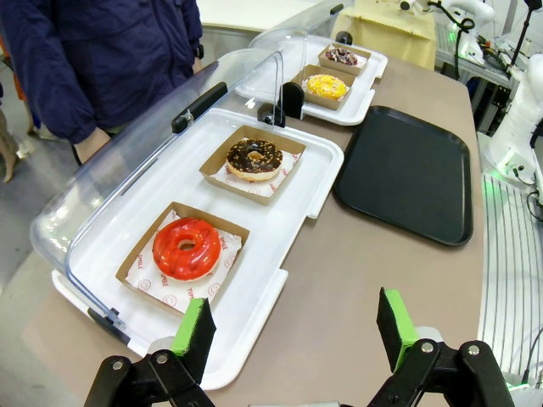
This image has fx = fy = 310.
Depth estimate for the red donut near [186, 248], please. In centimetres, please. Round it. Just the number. 40
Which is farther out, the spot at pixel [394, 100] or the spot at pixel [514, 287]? spot at pixel [394, 100]
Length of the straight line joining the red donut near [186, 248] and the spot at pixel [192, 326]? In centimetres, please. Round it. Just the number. 29
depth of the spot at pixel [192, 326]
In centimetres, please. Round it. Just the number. 12
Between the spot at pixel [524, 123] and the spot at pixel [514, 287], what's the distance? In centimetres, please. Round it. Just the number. 47
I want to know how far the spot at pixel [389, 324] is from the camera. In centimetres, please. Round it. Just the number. 12
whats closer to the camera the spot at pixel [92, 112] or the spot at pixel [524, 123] spot at pixel [92, 112]
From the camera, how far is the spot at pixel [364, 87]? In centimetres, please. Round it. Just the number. 74
